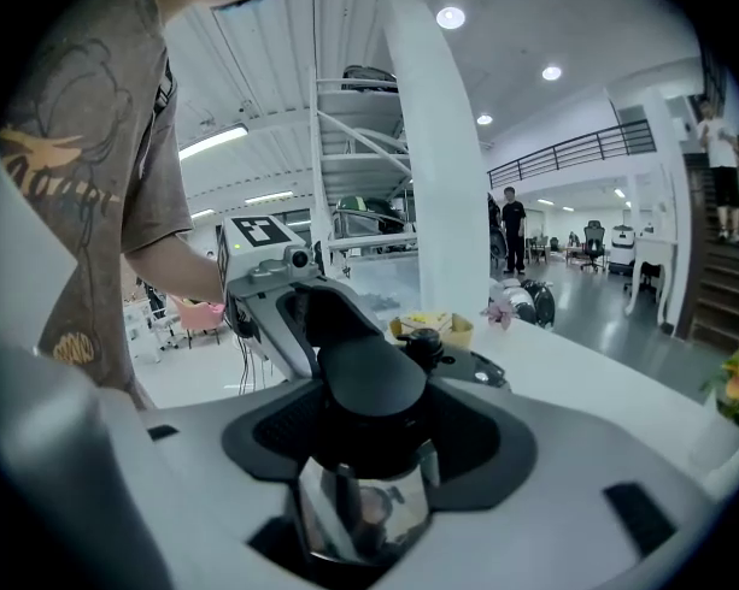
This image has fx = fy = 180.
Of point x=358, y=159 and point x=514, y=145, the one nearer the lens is point x=358, y=159.
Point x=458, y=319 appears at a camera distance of 0.377 m.
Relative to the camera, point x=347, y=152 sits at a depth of 0.909 m.
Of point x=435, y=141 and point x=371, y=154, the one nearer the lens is point x=435, y=141.
